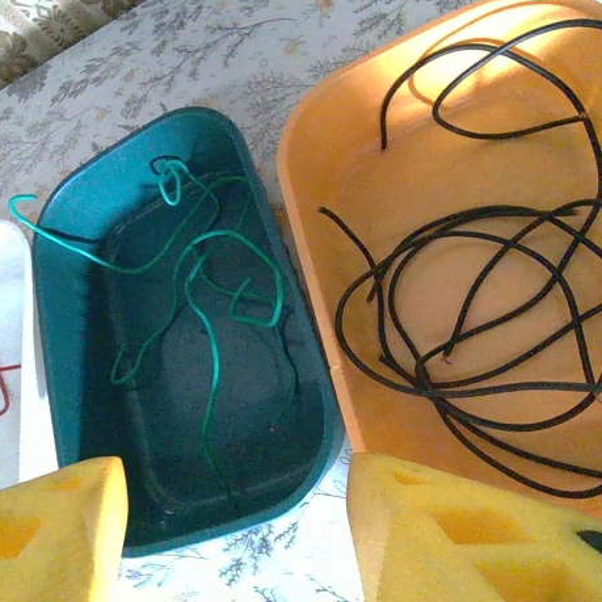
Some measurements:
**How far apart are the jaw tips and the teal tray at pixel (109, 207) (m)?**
~0.312 metres

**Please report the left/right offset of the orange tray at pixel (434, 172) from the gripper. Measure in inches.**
right by 4.7 inches

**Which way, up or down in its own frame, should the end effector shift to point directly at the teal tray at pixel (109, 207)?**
down

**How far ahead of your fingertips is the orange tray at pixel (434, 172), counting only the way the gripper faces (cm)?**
~22.9 centimetres

